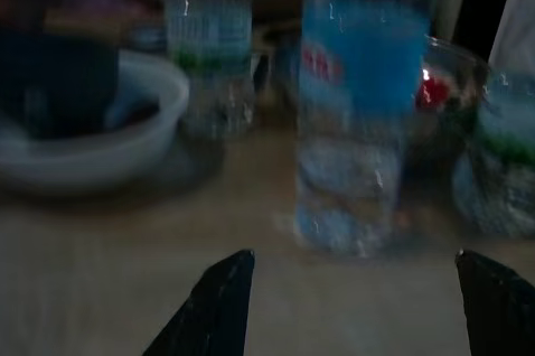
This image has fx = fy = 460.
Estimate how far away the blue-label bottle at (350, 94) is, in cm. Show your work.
Physical size ≈ 6.0 cm
Endpoints: (298, 87), (413, 104)
Size in pixels = √((413 − 298)² + (104 − 87)²) = 116 px
Distance = focal length × physical size / size in pixels = 460 × 6.0 / 116 = 23.8 cm
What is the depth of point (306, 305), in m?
0.255
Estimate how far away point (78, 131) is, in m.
0.321
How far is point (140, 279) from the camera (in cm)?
25.9
